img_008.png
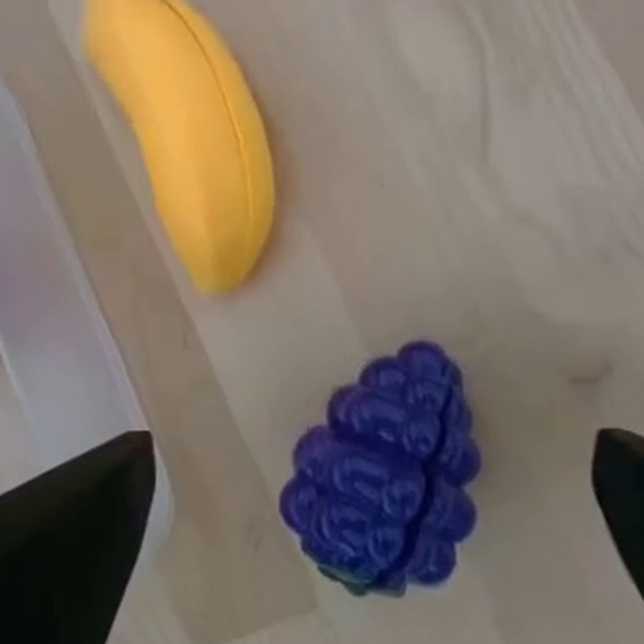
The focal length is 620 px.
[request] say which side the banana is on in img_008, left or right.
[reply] left
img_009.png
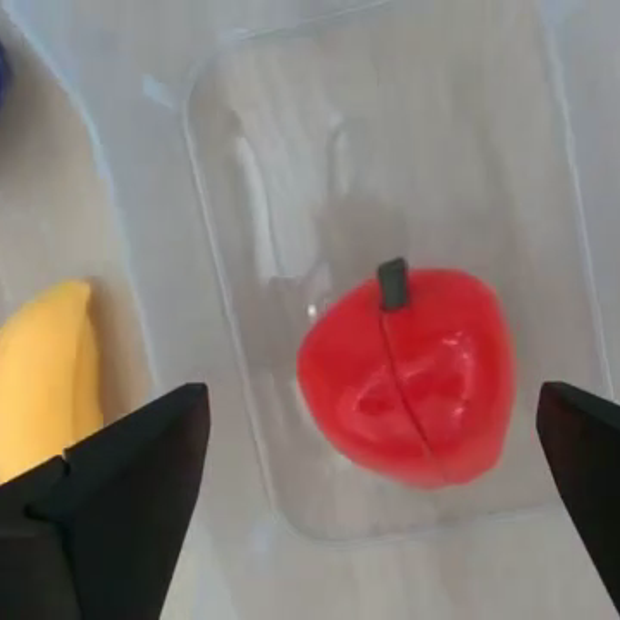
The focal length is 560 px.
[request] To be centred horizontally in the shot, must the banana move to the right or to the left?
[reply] right
